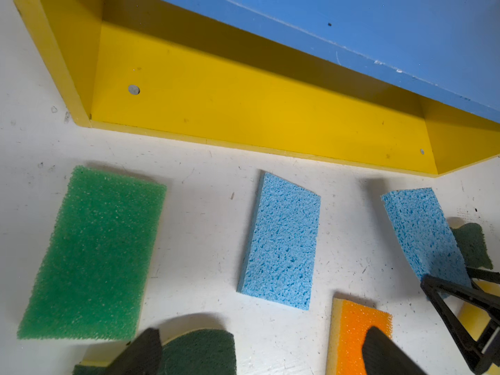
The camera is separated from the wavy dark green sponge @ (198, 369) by 7.0 in.
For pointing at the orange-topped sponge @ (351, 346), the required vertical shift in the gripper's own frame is down.
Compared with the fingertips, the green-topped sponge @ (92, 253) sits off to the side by 4.8 in left.
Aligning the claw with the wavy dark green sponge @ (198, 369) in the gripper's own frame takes 1.8 in left and 3.8 in down.
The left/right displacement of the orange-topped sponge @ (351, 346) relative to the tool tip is 3.7 in right.
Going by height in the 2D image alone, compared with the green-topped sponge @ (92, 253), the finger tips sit lower.
